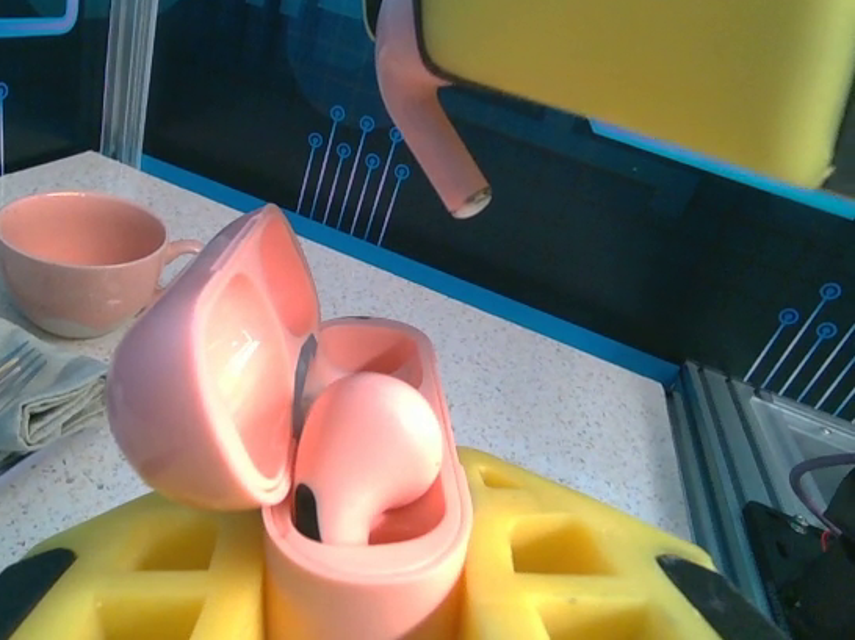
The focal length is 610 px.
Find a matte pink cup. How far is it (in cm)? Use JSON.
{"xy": [74, 291], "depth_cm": 40.2}
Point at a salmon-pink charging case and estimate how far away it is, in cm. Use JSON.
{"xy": [199, 398], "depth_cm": 4.9}
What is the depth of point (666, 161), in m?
0.599
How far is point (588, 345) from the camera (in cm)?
66.3
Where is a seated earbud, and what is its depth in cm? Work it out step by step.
Location: (370, 451)
Edges: (296, 458), (440, 458)
Apparent size = 440 − 296 = 144 px
Actual size ≈ 1.4 cm
Depth = focal length × actual size ÷ apparent size = 610 × 1.4 ÷ 144 = 5.9 cm
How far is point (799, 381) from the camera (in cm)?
62.7
